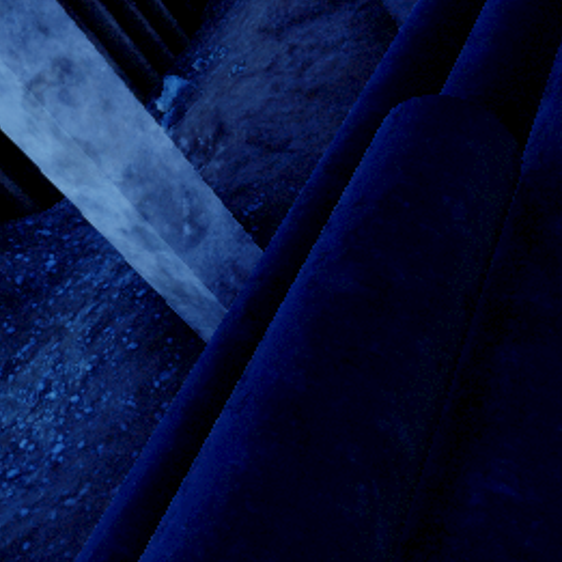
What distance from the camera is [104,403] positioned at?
19.8 ft

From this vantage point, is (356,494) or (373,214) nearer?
(356,494)

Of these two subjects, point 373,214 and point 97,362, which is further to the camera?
point 97,362

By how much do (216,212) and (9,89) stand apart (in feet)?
5.55

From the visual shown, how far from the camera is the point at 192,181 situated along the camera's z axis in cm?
507

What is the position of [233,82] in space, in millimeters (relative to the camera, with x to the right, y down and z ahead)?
(-619, -2605, 8720)

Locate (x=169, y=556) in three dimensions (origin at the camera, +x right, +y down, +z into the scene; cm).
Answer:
(-30, 73, 196)

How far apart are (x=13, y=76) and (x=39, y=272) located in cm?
409

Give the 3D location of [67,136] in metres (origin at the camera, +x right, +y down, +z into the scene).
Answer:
(-1.38, -0.95, 4.39)

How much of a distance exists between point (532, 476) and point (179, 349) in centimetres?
424

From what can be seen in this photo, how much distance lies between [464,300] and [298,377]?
738 millimetres

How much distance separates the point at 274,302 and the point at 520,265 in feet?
4.85

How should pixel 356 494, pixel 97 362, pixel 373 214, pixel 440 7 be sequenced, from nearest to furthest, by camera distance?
pixel 356 494 < pixel 373 214 < pixel 440 7 < pixel 97 362

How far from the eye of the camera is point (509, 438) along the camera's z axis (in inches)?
95.0

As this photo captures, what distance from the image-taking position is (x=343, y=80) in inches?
322

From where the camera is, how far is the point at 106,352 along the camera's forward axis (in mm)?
6392

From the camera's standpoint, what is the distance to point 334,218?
8.98 feet

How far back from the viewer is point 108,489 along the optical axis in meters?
5.50

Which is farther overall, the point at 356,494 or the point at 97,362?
the point at 97,362

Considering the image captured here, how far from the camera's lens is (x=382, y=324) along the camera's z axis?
2294 millimetres

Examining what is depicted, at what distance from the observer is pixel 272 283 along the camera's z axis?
4032 mm

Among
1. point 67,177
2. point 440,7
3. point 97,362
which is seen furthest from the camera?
point 97,362

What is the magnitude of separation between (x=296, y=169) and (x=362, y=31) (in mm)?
2558
